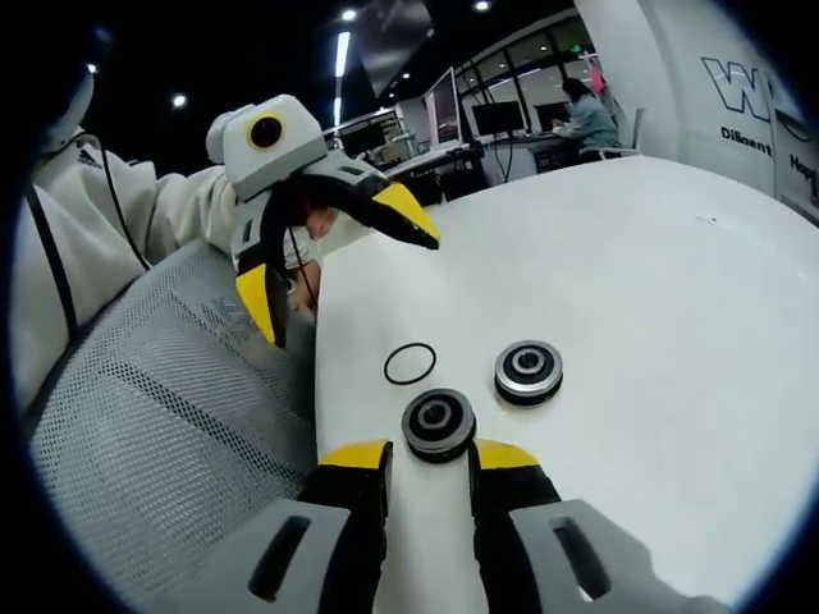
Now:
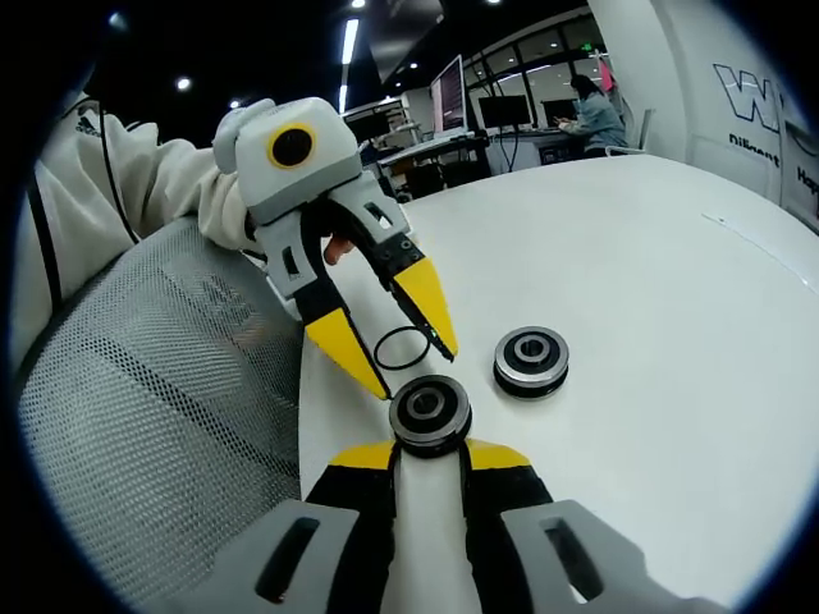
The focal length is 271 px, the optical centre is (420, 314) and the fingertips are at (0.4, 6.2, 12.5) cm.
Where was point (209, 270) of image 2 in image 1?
[218, 293]
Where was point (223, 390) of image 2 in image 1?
[243, 409]
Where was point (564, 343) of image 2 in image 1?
[558, 355]
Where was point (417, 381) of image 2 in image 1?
[427, 395]
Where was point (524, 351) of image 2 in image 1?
[521, 363]
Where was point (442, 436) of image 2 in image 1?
[450, 443]
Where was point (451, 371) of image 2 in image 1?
[456, 384]
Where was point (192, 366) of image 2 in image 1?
[212, 388]
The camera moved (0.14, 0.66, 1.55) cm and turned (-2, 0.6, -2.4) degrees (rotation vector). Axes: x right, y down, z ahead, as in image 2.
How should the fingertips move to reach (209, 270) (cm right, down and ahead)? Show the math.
Match in image 1: (218, 293)
Lens distortion: too large to triangulate
Depth ≈ 20.2 cm
Right of the camera ≈ -20.6 cm
Down from the camera ≈ -4.3 cm
From the fingertips = (right, down, depth) - fingertips = (-20.6, -4.3, 20.2) - (0.4, 6.2, 12.5) = (-21.0, -10.5, 7.7) cm
Between the fingers? no
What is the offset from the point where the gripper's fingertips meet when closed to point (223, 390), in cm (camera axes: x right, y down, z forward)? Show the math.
Match in image 1: (243, 409)
Lens distortion: too large to triangulate
Depth ≈ 15.3 cm
Right of the camera ≈ -14.4 cm
Down from the camera ≈ 5.6 cm
From the fingertips = (right, down, depth) - fingertips = (-14.4, 5.6, 15.3) - (0.4, 6.2, 12.5) = (-14.8, -0.6, 2.8) cm
Between the fingers? no
